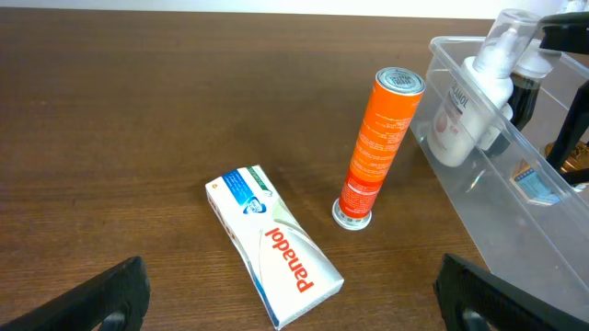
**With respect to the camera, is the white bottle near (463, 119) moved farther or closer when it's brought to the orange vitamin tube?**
closer

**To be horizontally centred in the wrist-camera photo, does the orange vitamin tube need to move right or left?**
left

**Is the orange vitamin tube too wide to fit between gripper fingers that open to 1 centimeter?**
yep

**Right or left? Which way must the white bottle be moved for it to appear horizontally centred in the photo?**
left

